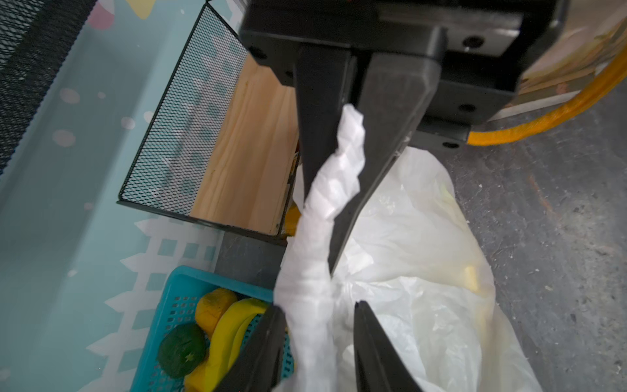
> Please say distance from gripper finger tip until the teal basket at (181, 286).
0.389 m
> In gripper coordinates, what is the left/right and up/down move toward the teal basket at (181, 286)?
0.234 m left and 0.226 m down
